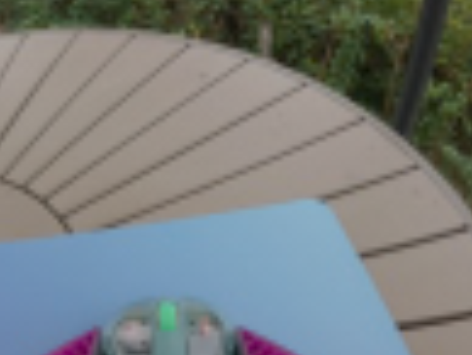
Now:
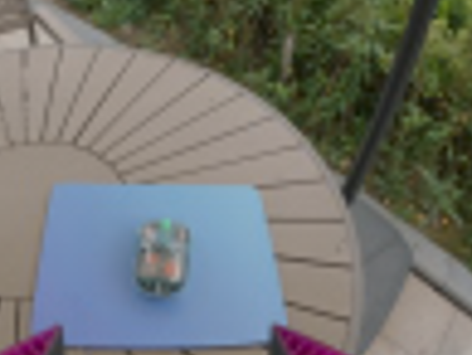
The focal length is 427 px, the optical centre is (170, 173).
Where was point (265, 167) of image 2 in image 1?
[319, 162]
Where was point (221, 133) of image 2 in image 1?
[230, 119]
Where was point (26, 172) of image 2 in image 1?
out of view
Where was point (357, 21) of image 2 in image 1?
out of view
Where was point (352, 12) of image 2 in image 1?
out of view
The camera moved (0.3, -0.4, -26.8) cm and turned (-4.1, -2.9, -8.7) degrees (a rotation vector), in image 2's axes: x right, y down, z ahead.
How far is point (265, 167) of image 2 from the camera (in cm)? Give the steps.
In image 1: (319, 162)
Lens distortion: too large to triangulate
Depth ≈ 58.1 cm
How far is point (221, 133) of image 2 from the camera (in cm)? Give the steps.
In image 1: (230, 119)
Lens distortion: small
Without the rotation = (230, 119) rotated by (4.1, 2.9, 8.7) degrees = (263, 99)
Shift in x = 263 − 221 = 42 px
Pixels from centre = 263 − 170 = 93 px
Depth = (focal length × move right − pixels from centre × move ahead) / shift = (427 × 0.3 − 93 × (-26.8)) / 42 = (128.1 − (-2492.4)) / 42 = 2620.5 / 42 = 62.4 cm
